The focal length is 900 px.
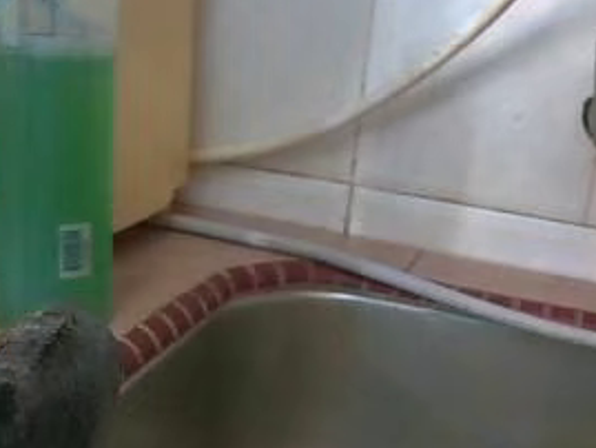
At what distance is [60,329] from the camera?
8.9cm

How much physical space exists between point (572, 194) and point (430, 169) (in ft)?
0.31

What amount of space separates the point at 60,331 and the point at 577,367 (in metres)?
0.47

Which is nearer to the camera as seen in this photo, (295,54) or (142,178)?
(142,178)

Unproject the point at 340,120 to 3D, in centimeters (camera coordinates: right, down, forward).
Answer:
(2.9, -6.8, 60.8)

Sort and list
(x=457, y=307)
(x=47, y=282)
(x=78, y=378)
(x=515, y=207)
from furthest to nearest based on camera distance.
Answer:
(x=515, y=207)
(x=457, y=307)
(x=47, y=282)
(x=78, y=378)

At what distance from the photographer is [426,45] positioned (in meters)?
0.59

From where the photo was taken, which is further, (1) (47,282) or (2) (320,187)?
(2) (320,187)

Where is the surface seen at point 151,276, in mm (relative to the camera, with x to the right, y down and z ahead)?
(-84, 30, 519)

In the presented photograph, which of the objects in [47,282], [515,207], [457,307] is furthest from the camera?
[515,207]

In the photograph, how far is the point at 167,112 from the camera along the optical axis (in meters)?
0.58

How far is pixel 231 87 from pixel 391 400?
0.24m

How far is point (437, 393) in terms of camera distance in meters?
0.54

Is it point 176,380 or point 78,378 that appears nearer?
point 78,378

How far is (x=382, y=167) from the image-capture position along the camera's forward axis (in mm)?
616

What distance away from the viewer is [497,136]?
1.923 feet

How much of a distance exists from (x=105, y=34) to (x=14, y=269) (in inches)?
4.53

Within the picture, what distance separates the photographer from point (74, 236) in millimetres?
415

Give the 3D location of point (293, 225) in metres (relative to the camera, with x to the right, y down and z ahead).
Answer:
(-0.003, 0.001, 0.635)

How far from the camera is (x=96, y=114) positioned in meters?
0.41

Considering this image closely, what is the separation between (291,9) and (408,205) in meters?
0.15

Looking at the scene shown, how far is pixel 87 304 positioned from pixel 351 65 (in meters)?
0.27

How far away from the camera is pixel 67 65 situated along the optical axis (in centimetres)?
39.2
